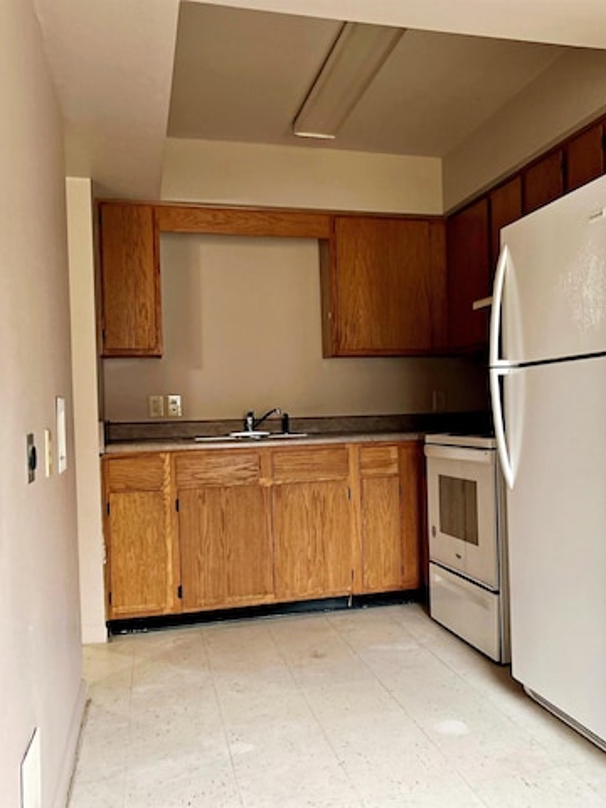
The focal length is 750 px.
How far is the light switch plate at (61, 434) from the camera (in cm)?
227.3
